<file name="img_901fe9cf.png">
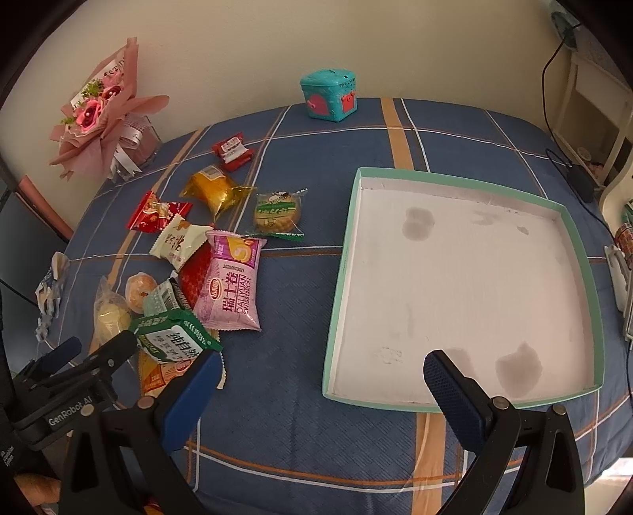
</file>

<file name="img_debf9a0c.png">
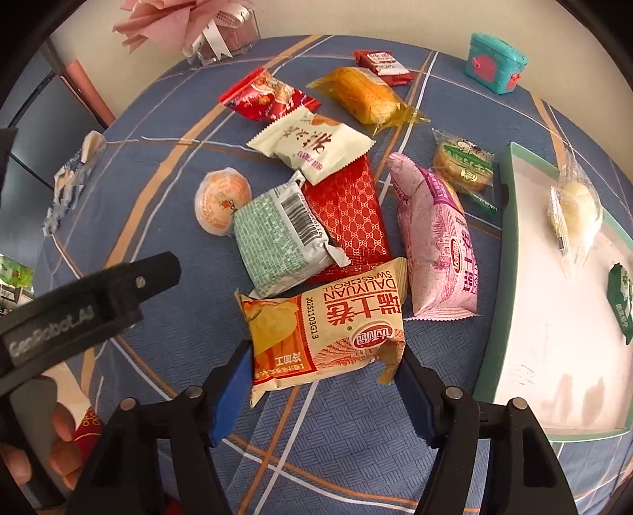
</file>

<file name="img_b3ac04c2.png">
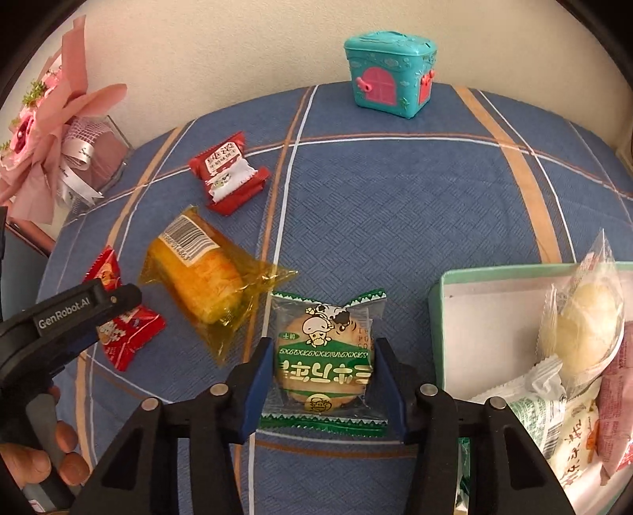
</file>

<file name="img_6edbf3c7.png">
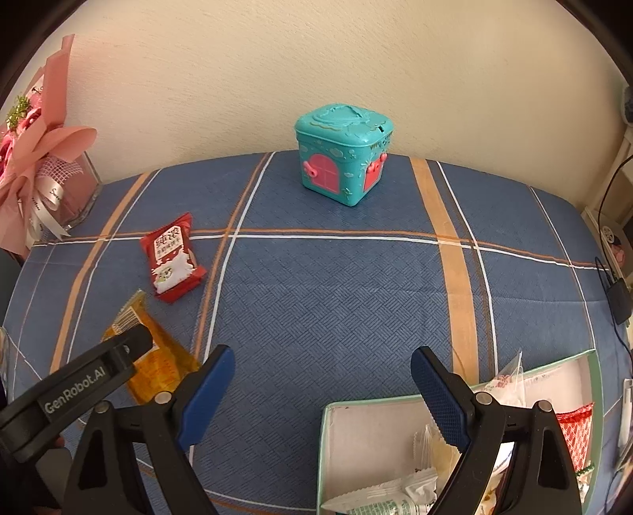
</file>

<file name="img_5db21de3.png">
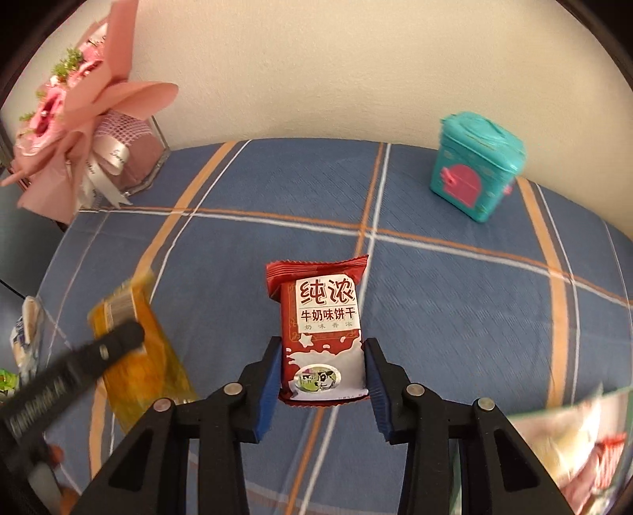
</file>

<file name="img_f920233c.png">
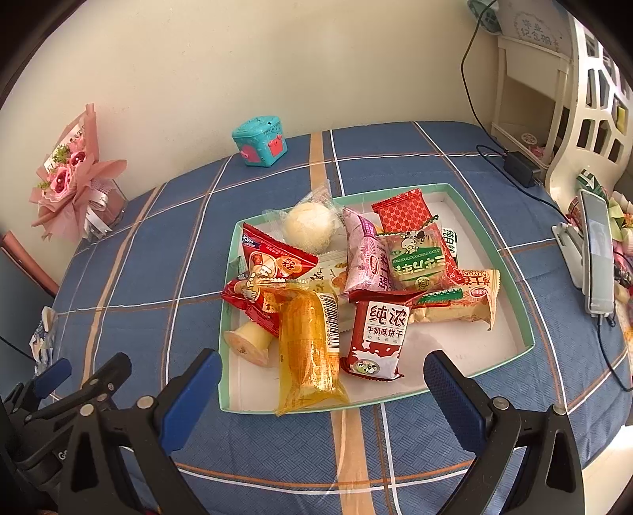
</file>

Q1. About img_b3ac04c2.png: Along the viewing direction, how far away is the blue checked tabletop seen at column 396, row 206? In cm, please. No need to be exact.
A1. The camera is 15 centimetres from the blue checked tabletop seen at column 396, row 206.

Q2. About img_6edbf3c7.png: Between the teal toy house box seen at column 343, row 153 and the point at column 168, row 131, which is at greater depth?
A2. The point at column 168, row 131 is farther.

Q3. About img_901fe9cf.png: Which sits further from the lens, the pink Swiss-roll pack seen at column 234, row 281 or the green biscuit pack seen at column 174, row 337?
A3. My answer is the pink Swiss-roll pack.

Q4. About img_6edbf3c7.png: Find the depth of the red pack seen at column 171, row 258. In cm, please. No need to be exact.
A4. Somewhere near 19 centimetres.

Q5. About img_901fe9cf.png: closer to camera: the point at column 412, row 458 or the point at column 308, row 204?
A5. The nearer one is the point at column 412, row 458.

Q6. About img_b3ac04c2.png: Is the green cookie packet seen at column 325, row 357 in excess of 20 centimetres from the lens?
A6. no

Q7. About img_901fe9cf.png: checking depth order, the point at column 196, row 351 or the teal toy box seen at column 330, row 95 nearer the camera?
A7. The point at column 196, row 351 is nearer.

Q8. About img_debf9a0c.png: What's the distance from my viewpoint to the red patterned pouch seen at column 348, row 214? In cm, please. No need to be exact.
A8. Roughly 16 centimetres from the viewpoint.

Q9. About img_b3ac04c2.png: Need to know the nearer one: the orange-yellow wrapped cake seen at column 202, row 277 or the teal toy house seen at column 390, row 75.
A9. the orange-yellow wrapped cake

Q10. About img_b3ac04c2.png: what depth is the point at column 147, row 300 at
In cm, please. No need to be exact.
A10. About 17 centimetres.

